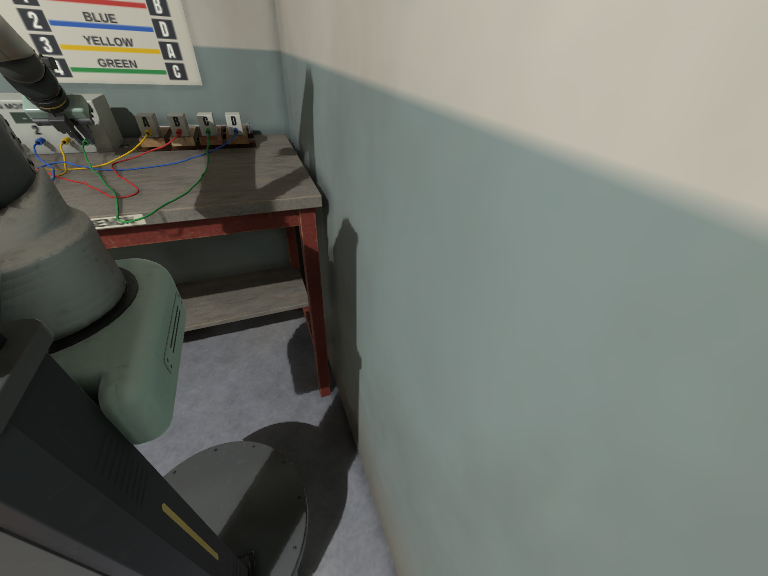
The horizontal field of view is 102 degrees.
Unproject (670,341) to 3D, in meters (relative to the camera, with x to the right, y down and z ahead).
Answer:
(0.132, 0.025, 0.144)

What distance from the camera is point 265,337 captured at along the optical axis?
1.499m

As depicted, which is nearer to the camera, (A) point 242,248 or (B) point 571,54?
(B) point 571,54

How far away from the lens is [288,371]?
1355mm

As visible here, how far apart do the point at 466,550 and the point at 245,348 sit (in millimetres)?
1280

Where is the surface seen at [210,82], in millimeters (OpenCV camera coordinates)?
(-568, -673, 1023)

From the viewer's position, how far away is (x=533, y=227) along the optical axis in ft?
0.672

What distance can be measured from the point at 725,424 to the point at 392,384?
1.537 ft

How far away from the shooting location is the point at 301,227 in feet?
2.606

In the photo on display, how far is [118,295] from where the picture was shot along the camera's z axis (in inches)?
13.75

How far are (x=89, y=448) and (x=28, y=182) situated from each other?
0.234 m

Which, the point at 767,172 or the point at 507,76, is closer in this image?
the point at 767,172

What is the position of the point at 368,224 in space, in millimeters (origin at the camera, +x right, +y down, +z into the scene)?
(-26, -106, 522)

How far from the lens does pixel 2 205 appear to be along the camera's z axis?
0.259 m

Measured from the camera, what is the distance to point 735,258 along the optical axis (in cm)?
11.9

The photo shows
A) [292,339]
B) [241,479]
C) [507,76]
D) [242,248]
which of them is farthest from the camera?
[292,339]

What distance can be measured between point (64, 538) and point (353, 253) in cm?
52.0

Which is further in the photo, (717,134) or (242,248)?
(242,248)

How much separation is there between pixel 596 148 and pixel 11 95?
133.2cm

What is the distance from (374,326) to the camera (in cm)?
60.5

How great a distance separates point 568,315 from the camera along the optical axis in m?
0.193

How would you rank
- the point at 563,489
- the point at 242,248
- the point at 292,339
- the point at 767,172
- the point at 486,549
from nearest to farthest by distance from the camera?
the point at 767,172 → the point at 563,489 → the point at 486,549 → the point at 242,248 → the point at 292,339

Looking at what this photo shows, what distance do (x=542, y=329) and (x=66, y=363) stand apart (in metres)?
0.410
